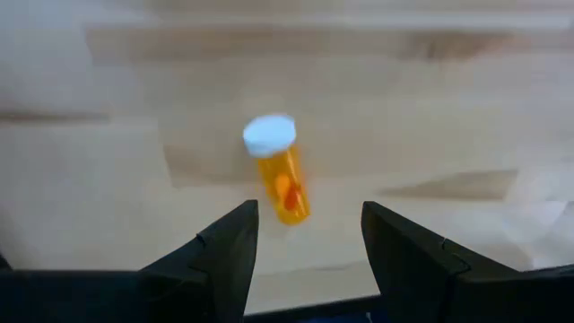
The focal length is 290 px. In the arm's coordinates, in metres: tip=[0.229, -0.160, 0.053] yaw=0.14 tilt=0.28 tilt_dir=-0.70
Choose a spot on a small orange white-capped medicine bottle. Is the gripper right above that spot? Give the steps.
Small orange white-capped medicine bottle: at (280, 176)
Going straight down, the gripper lands at: (285, 137)
Gap right in the image: about -0.003 m
Gap up in the image: about -0.025 m
Image right, in the arm's axes = (cos(yaw), sin(yaw)) = (cos(0.14), sin(0.14)) = (0.990, 0.140)
Image up, in the arm's axes = (-sin(yaw), cos(yaw)) = (-0.140, 0.990)
Move = gap right * image right + gap up * image up = -0.003 * (0.990, 0.140) + (-0.025) * (-0.140, 0.990) = (0.001, -0.025) m
Target = tip + move = (0.229, -0.160) + (0.001, -0.025) = (0.230, -0.185) m
Distance to move = sqrt(0.001^2 + (-0.025)^2) = 0.025 m
Lined up (within 0.02 m)? 0.025 >= 0.02, so no
